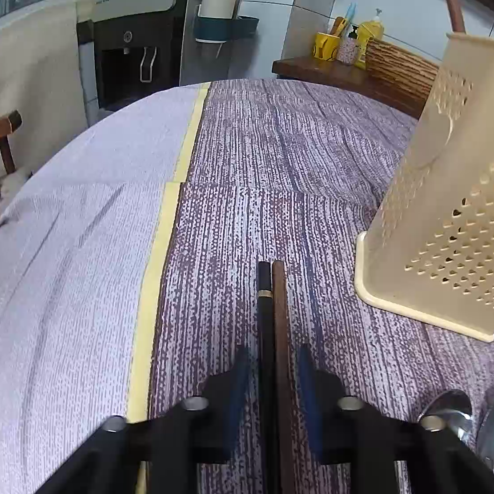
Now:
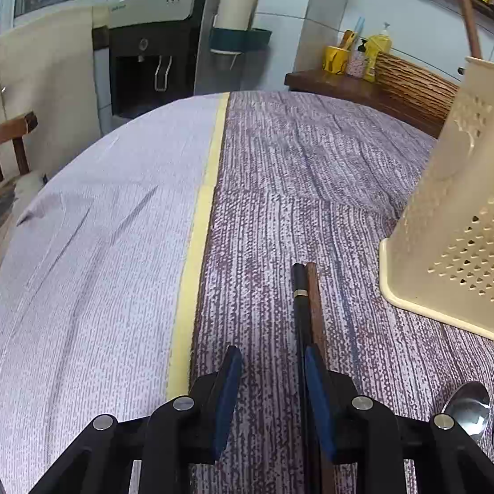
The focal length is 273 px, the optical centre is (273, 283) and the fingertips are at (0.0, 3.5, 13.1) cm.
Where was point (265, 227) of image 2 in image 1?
[232, 223]
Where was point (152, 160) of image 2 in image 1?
[124, 157]
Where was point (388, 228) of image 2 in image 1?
[368, 220]
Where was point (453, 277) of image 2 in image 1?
[434, 275]
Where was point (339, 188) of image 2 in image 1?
[317, 178]
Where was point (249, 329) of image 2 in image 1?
[208, 333]
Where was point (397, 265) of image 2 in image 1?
[372, 262]
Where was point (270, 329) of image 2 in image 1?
[231, 332]
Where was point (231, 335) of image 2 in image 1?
[190, 340]
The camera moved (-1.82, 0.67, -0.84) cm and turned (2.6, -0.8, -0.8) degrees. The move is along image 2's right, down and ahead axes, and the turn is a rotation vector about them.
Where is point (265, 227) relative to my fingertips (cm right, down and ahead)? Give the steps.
Same point in image 1: (232, 223)
Lens distortion: small
Corrected for the turn = (232, 223) rotated by (-2.6, 0.8, 0.8) degrees = (237, 235)
Disparity in x = 237 - 265 = -28 px
Pixels from centre = 237 - 273 = -36 px
Depth = (focal length * move right - pixels from centre * move ahead) / disparity = (273 * (-1.82) - (-36) * (-0.84)) / (-28) = (-496.86 - 30.24) / (-28) = -527.1 / (-28) = 18.8 cm
Right of the camera = (x - centre x) * depth / focal length = (265 - 273) * 18.8 / 273 = -0.6 cm
Down from the camera = (y - centre y) * depth / focal length = (227 - 283) * 18.8 / 273 = -3.9 cm
From the fingertips = (right, down, depth) - fingertips = (-0.6, -3.9, 18.8) - (0.0, 3.5, 13.1) = (-0.6, -7.4, 5.7) cm
Would the fingertips close on that exact spot? no
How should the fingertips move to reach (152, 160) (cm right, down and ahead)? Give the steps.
Same point in image 1: (124, 157)
Lens distortion: too large to triangulate
Estimated depth: about 21.4 cm
Right of the camera: about -11.1 cm
Down from the camera: about -11.2 cm
From the fingertips = (right, down, depth) - fingertips = (-11.1, -11.2, 21.4) - (0.0, 3.5, 13.1) = (-11.1, -14.7, 8.3) cm
Would the fingertips close on that exact spot? no
